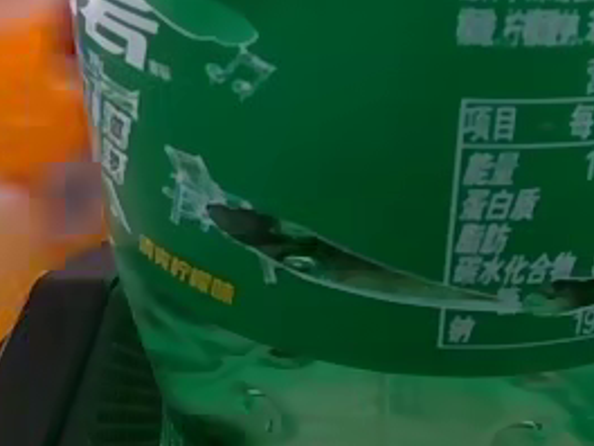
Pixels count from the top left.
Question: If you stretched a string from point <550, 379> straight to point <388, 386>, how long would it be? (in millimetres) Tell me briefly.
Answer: That's roughly 12 mm.

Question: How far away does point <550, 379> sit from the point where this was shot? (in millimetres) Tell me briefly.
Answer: Somewhere near 66 mm.

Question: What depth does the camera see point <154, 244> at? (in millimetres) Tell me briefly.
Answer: The camera is 66 mm from point <154, 244>.

